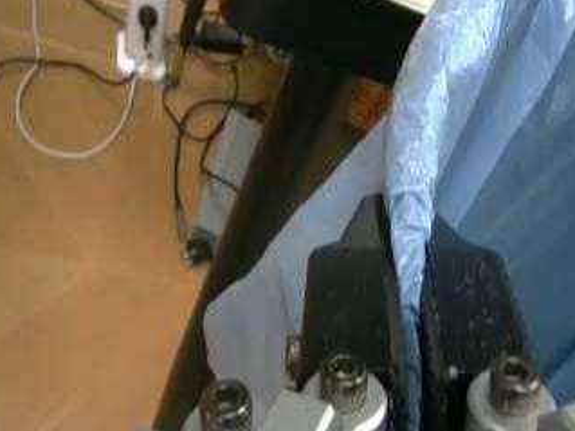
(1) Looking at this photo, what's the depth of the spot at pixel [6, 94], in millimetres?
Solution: 1156
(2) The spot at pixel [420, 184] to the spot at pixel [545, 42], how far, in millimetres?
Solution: 73
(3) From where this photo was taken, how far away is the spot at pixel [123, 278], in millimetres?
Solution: 1049
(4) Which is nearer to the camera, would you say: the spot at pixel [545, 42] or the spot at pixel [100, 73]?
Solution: spot at pixel [545, 42]
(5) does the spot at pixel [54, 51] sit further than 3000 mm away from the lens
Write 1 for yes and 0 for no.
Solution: 0
